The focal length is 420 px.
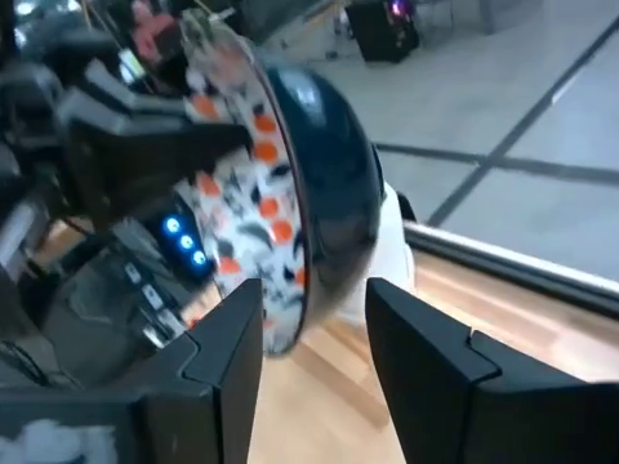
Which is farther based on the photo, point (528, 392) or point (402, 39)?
point (402, 39)

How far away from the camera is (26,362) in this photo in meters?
1.39

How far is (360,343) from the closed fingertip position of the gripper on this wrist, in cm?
40.0

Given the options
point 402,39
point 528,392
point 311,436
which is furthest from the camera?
point 402,39

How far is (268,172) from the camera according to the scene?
0.642 feet

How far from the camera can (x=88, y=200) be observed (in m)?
0.17

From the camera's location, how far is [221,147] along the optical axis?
0.645 feet

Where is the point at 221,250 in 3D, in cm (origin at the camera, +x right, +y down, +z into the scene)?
(-4.5, 0.9, 20.9)

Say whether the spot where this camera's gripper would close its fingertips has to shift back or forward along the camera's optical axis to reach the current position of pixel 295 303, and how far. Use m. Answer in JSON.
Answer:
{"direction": "forward", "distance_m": 0.066}

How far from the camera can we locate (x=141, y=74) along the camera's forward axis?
13.429 ft

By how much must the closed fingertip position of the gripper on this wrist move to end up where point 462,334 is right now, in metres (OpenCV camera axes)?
(0.023, 0.000, -0.034)

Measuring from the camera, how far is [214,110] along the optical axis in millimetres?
199

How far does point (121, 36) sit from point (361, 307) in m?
4.52

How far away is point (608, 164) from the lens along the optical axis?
65.13 inches

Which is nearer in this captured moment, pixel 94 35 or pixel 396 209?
pixel 94 35

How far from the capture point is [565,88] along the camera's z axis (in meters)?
2.14

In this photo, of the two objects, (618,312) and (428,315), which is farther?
(618,312)

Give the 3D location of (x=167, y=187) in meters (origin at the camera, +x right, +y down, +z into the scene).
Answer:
(-0.068, -0.021, 0.196)

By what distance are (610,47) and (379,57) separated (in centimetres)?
164.5

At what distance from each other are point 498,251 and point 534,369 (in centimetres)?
46.5

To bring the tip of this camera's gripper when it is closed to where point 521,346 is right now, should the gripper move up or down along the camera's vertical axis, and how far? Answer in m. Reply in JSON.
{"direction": "down", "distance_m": 0.090}

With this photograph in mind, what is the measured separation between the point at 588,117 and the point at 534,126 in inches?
8.19

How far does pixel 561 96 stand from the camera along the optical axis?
2.10 meters

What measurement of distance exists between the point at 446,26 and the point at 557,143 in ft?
6.61

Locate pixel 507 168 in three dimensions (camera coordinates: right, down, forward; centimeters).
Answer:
(86.3, -28.0, 188.4)

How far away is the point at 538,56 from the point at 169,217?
7.443ft

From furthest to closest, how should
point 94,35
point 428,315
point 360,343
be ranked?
point 360,343
point 94,35
point 428,315
